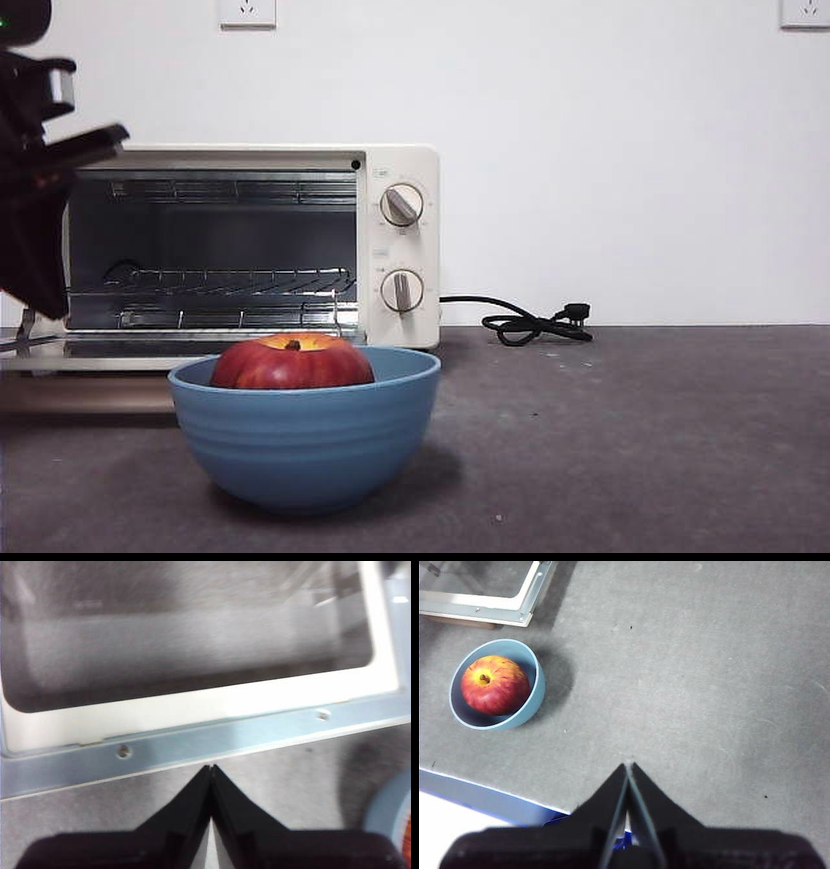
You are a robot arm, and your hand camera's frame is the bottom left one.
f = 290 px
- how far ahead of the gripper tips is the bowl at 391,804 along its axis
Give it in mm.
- about 57 millimetres
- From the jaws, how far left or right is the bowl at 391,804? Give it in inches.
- right by 4.7 inches
